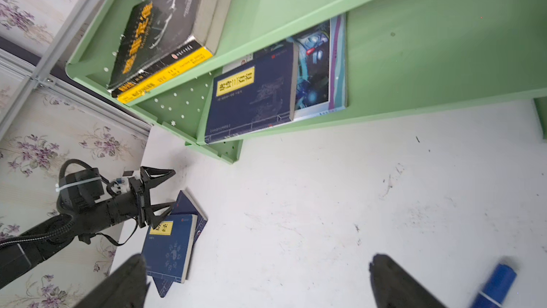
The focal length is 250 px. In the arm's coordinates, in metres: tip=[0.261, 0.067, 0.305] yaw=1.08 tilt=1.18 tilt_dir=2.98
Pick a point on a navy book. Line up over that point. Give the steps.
Navy book: pixel (253, 102)
Going straight down, the gripper lands at: (412, 291)
Gap right in the picture ~ -0.128 m
Gap up in the picture ~ 0.243 m
Picture right, in the arm's axes = (cos(yaw), sin(yaw)) = (cos(1.08), sin(1.08)) = (0.471, 0.882)
Picture up, in the arm's axes = (-sin(yaw), cos(yaw)) = (-0.882, 0.471)
Move = gap right * picture right + gap up * picture up = -0.128 * (0.471, 0.882) + 0.243 * (-0.882, 0.471) = (-0.275, 0.002) m
New position = tip + move = (0.261, 0.067) + (-0.275, 0.002) = (-0.014, 0.069) m
Length of the move = sqrt((-0.275)**2 + 0.002**2) = 0.275 m
Lined up to begin with (within 0.02 m)? 0.275 >= 0.02, so no
